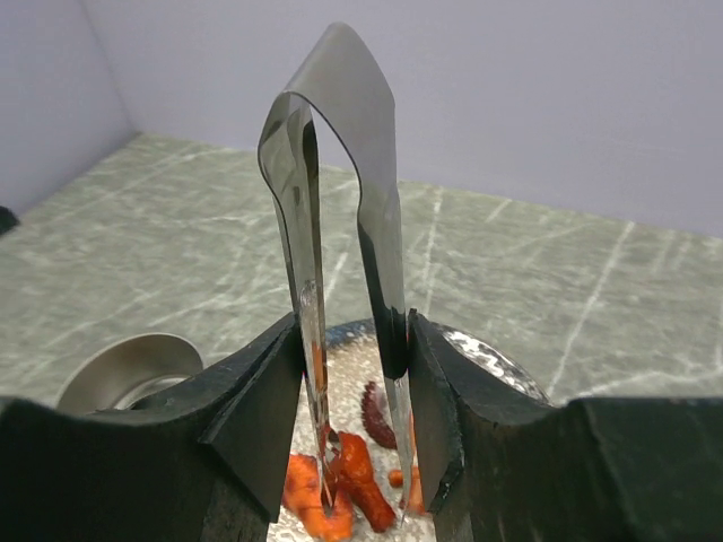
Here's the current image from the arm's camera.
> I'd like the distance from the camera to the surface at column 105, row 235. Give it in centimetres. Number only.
57.4
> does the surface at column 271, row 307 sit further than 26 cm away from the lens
Yes.
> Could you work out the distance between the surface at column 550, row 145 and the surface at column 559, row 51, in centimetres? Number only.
10.8
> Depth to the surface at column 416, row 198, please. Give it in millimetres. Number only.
597
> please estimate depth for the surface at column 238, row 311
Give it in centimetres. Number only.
47.2
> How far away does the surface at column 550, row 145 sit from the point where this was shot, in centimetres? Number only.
53.2
